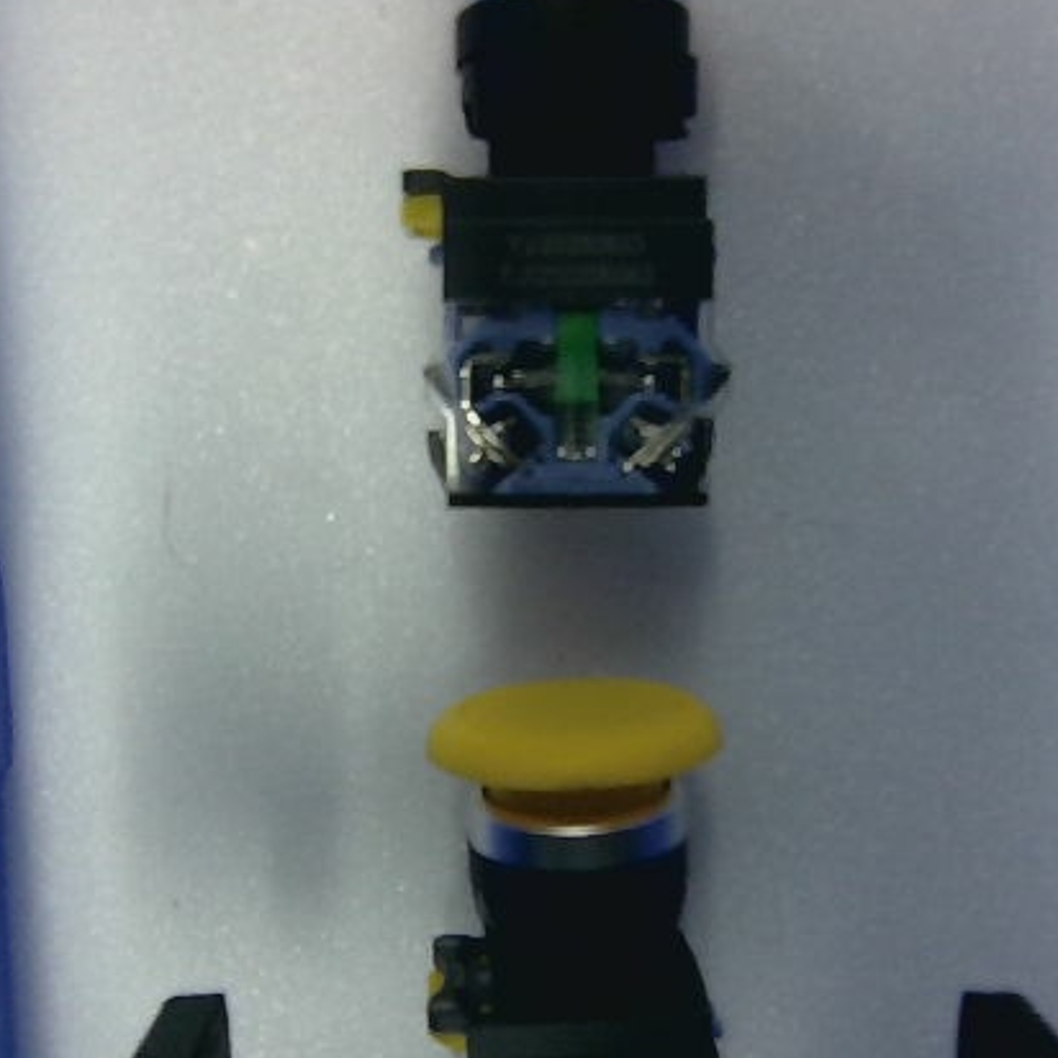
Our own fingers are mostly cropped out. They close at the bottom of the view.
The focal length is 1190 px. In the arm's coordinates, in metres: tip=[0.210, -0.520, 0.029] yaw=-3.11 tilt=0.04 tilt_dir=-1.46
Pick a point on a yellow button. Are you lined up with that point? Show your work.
Yellow button: at (573, 740)
Spot straight below the gripper: (605, 1017)
Offset right in the image ≈ -0.003 m
Offset up in the image ≈ 0.038 m
Image right, in the arm's axes = (cos(yaw), sin(yaw)) = (cos(-3.11), sin(-3.11)) = (-1.000, -0.032)
Image up, in the arm's axes = (-sin(yaw), cos(yaw)) = (0.032, -1.000)
Move = offset right * image right + offset up * image up = -0.003 * (-1.000, -0.032) + 0.038 * (0.032, -1.000) = (0.004, -0.038) m
Target = tip + move = (0.210, -0.520) + (0.004, -0.038) = (0.214, -0.558) m
Length of the move = sqrt(0.004^2 + (-0.038)^2) = 0.038 m
Lined up (within 0.02 m)? 0.038 >= 0.02, so no
